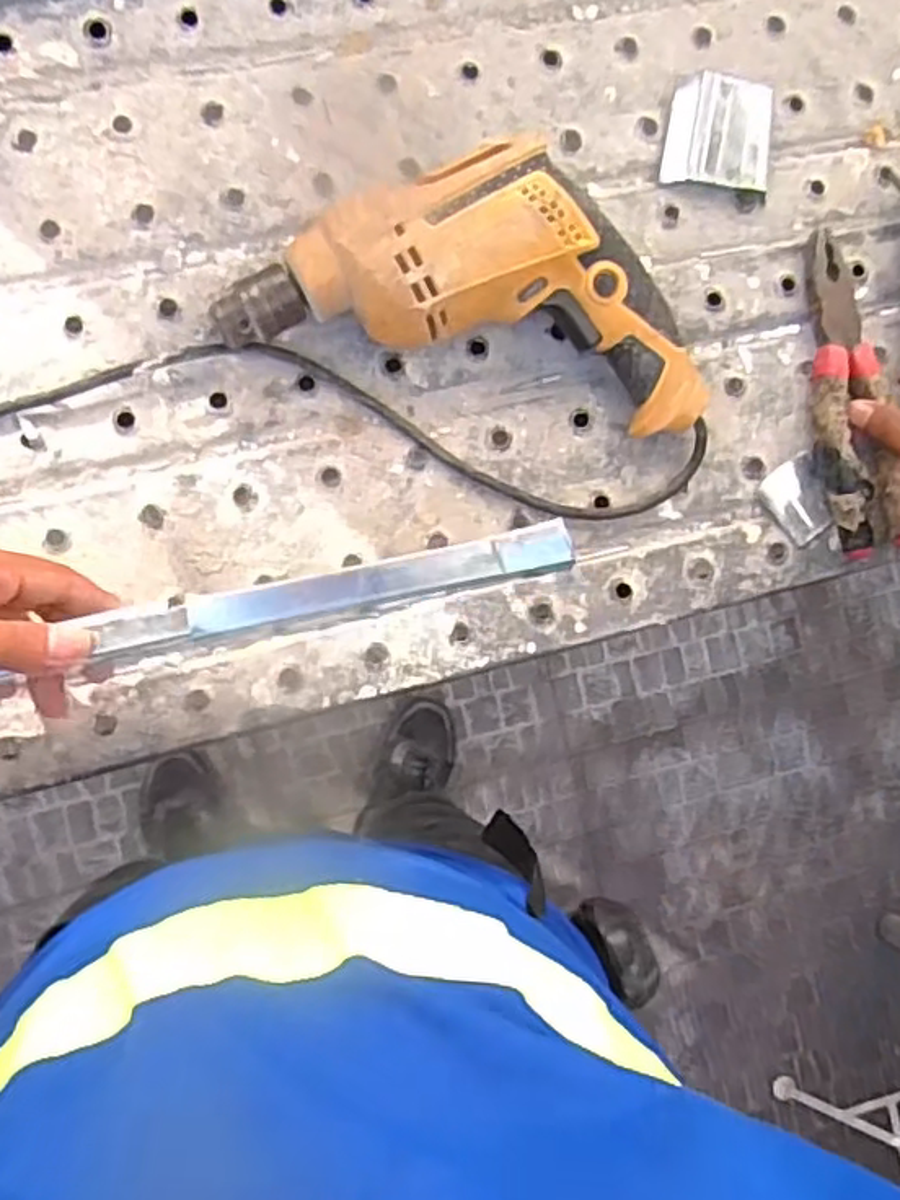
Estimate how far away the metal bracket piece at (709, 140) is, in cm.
55.4
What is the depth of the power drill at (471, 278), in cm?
50.1
